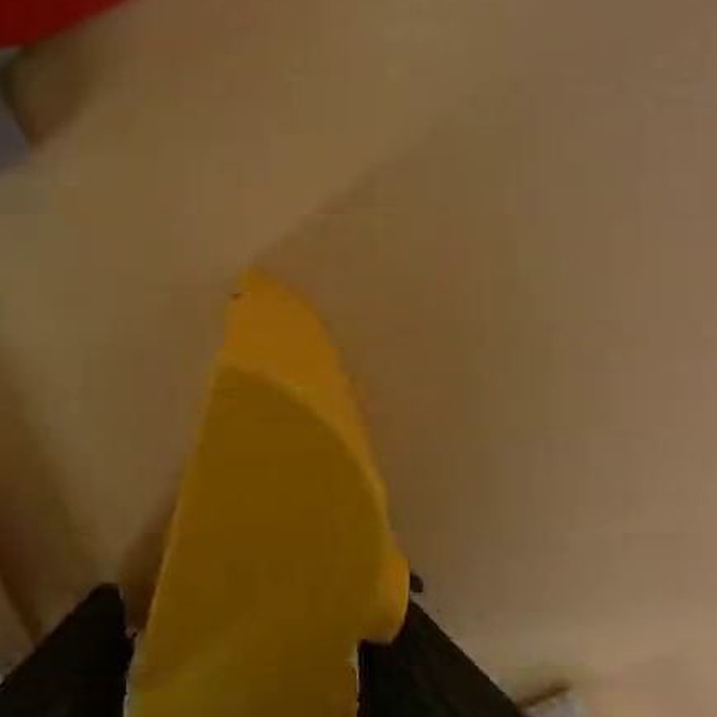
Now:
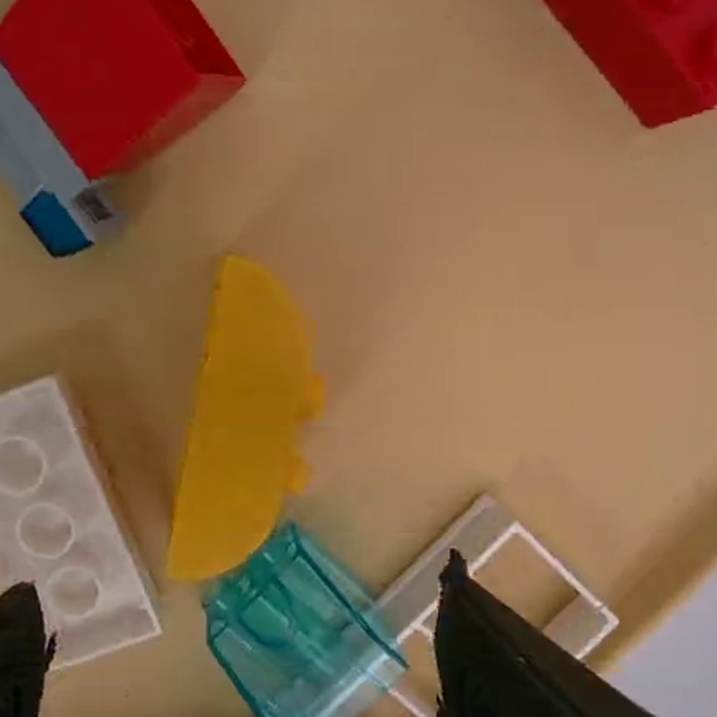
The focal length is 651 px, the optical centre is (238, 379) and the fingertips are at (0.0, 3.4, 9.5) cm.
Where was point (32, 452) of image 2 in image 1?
out of view
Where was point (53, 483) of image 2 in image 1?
out of view
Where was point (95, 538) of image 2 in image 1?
out of view
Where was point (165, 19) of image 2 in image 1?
out of view
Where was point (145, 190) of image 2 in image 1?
[70, 91]
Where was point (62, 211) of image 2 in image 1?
out of view
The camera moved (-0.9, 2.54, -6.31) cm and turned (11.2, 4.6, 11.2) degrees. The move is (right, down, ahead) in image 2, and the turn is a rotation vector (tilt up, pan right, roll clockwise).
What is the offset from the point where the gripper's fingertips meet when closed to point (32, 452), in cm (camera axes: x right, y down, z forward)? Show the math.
Match in image 1: out of view, so can't triangulate
Estimated depth: about 14.1 cm
Right of the camera = (x - centre x) * depth / focal length = (32 - 238) * 14.1 / 651 = -4.5 cm
Down from the camera = (y - centre y) * depth / focal length = (452 - 379) * 14.1 / 651 = 1.6 cm
From the fingertips = (right, down, depth) - fingertips = (-4.5, 1.6, 14.1) - (0.0, 3.4, 9.5) = (-4.5, -1.8, 4.6) cm
Between the fingers? no
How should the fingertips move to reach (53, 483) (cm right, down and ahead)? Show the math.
Match in image 1: out of view, so can't triangulate
Estimated depth: about 14.2 cm
Right of the camera = (x - centre x) * depth / focal length = (53 - 238) * 14.2 / 651 = -4.0 cm
Down from the camera = (y - centre y) * depth / focal length = (483 - 379) * 14.2 / 651 = 2.3 cm
From the fingertips = (right, down, depth) - fingertips = (-4.0, 2.3, 14.2) - (0.0, 3.4, 9.5) = (-4.0, -1.1, 4.7) cm
Between the fingers? no
